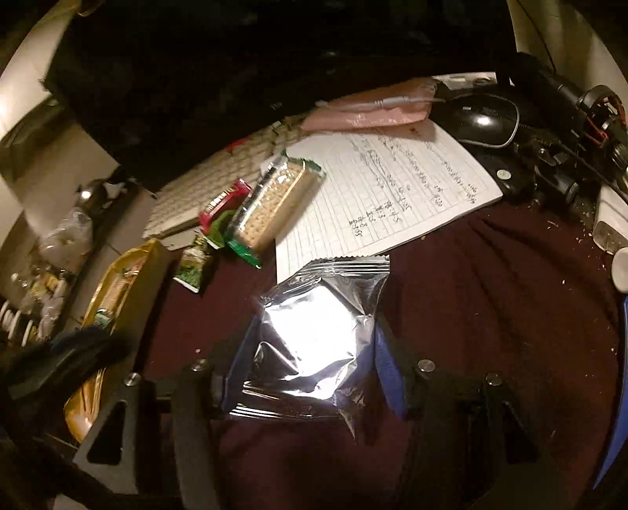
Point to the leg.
not in this picture
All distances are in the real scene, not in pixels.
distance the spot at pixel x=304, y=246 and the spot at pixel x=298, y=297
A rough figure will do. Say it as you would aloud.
eight centimetres
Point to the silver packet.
x=314, y=337
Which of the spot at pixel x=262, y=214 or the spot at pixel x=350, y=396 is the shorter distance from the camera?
the spot at pixel x=350, y=396
